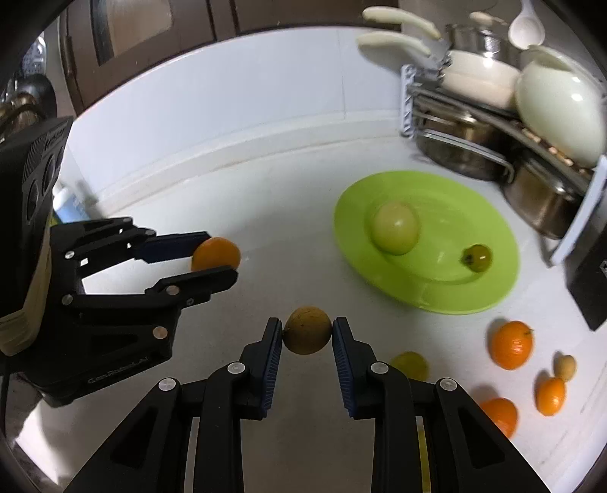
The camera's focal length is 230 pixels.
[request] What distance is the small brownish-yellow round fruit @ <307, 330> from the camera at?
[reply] 11.1 centimetres
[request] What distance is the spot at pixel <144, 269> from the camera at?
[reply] 25.7 centimetres
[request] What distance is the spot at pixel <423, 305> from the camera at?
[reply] 16.6 centimetres
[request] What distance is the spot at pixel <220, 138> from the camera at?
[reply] 38.3 centimetres
